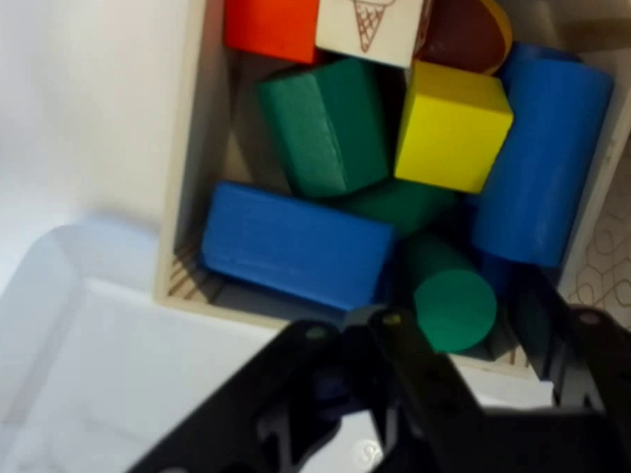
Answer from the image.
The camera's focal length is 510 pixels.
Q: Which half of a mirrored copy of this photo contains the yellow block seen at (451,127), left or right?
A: left
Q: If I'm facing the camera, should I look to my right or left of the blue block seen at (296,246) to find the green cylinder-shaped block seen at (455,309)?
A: left
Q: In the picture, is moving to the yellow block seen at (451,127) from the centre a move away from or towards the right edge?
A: towards
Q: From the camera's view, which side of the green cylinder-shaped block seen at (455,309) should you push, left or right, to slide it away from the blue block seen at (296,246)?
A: left
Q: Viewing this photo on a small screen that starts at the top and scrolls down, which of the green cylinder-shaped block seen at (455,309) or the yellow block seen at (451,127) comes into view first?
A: the yellow block
